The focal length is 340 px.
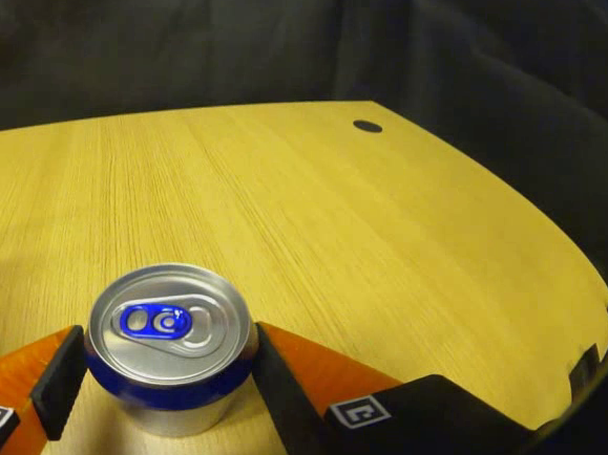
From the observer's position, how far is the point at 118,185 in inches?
12.28

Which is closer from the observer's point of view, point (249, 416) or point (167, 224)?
point (249, 416)

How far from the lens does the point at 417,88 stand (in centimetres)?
74.0

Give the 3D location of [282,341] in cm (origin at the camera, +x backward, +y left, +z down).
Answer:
(-13.6, 0.5, 5.5)

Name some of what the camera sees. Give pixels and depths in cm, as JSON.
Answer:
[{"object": "light wooden desktop", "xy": [230, 183], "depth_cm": 35.7}]

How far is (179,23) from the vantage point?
0.445 meters

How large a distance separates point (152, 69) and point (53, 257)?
0.447 m

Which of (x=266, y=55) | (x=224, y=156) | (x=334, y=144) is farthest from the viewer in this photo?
(x=266, y=55)

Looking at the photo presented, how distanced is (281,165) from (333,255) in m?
0.171

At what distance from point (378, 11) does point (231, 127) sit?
0.474 metres

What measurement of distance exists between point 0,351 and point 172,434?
13.2 cm

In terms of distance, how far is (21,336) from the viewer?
154 mm

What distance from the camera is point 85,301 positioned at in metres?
0.196

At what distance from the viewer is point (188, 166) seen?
372 mm

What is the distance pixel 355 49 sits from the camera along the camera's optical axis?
2.114ft

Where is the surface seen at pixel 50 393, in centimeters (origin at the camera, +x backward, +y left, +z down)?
(-7.6, 7.5, 7.0)

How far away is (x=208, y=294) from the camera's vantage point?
0.118 m

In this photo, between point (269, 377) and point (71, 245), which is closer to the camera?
point (269, 377)
